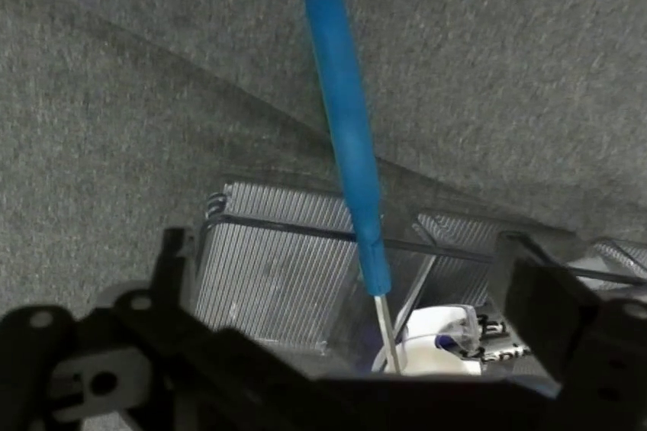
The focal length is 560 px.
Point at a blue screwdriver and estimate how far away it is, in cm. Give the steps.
Pixel: (349, 119)
Endpoints: (341, 182), (377, 174)
Apparent size = √((377 - 341)² + (182 - 174)²) = 37 px
Physical size ≈ 1.3 cm
Distance = focal length · physical size / apparent size = 560 · 1.3 / 37 = 19.7 cm
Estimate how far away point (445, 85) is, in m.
0.27
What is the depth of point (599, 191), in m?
0.31
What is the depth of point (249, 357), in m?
0.09
